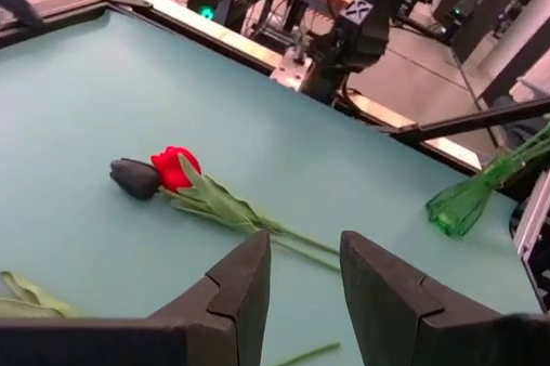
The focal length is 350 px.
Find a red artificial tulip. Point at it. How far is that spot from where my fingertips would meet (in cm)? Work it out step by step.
Where the fingertips would meet: pixel (309, 249), depth ≈ 11.0 cm
Red artificial tulip: pixel (174, 180), depth ≈ 33.5 cm
Ahead = object depth - fingertip depth = 33.5 - 11.0 = 22.5 cm
Right of the fingertips ≈ -10.8 cm
Down from the fingertips ≈ -2.7 cm
Distance = √(ahead² + right² + down²) = √(22.5² + (-10.8)² + (-2.7)²) = 25.1 cm
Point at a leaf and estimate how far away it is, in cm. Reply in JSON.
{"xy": [30, 293], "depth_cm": 23.4}
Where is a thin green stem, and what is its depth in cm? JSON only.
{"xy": [331, 347], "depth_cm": 30.0}
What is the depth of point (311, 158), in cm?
47.7
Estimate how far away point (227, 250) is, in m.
0.328
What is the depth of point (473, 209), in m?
0.465
